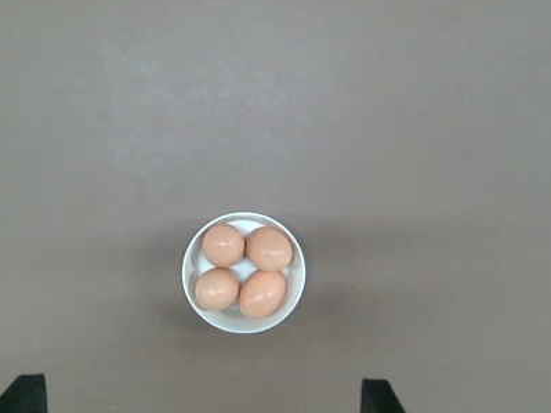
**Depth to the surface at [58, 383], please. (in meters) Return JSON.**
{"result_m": 0.561}

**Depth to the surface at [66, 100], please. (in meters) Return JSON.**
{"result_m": 0.532}

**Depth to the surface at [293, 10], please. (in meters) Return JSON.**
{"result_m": 0.543}

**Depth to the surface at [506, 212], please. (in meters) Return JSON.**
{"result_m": 0.584}

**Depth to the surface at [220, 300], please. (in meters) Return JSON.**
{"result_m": 0.512}

